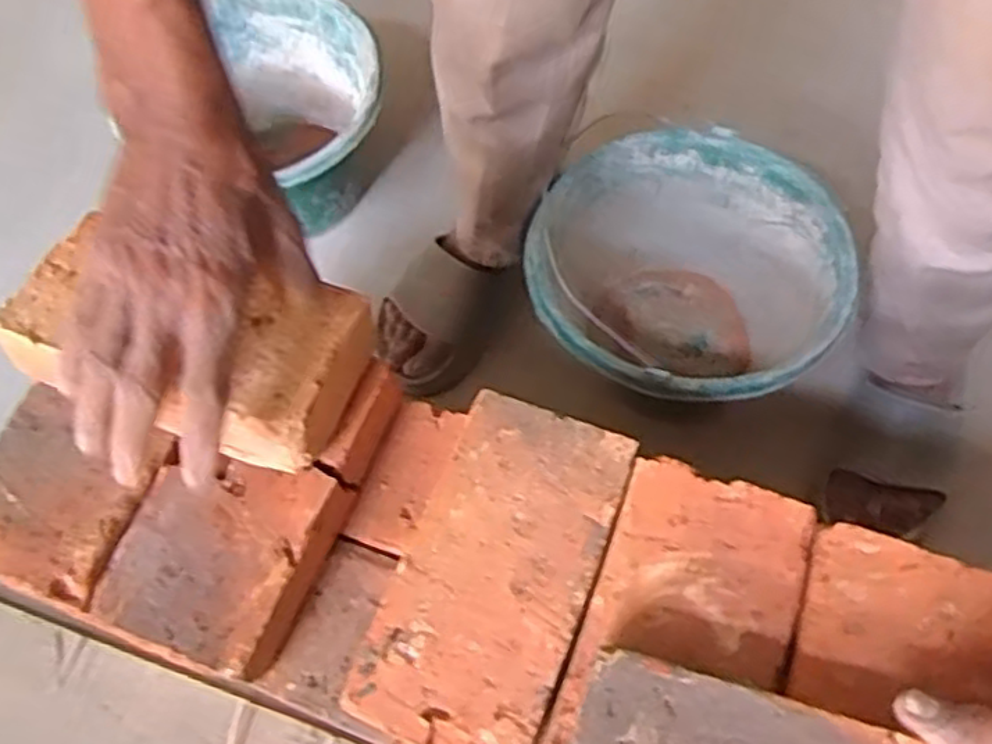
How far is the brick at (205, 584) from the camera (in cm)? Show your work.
Edge pixels: (313, 469), (218, 672)
True span ≈ 12.9 cm
Span in the image = √((313 − 218)² + (672 − 469)²) = 224 px
Focal length ≈ 840 px
Distance from the camera = focal length × true span ÷ span in the image = 840 × 12.9 ÷ 224 = 48.4 cm
